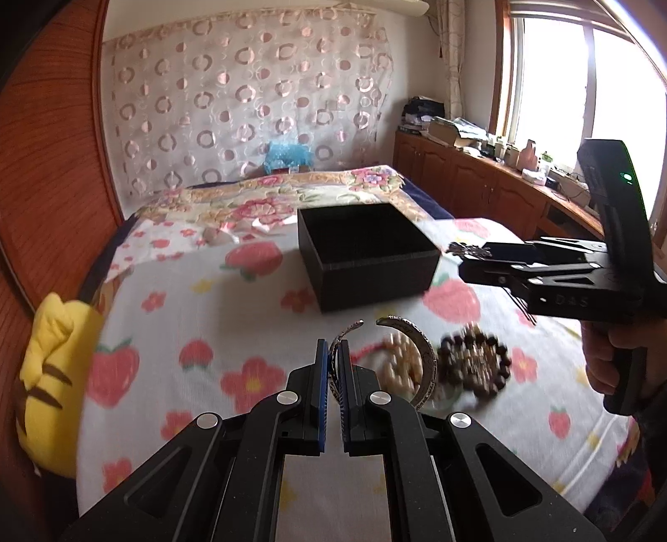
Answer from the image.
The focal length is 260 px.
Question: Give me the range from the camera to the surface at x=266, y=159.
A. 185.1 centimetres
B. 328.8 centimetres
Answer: A.

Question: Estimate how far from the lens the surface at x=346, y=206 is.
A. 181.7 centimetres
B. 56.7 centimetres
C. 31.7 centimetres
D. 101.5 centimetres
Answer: C.

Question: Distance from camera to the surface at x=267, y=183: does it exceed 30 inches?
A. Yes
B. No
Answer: A.

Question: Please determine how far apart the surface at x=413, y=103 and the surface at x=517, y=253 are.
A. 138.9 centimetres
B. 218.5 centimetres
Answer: B.

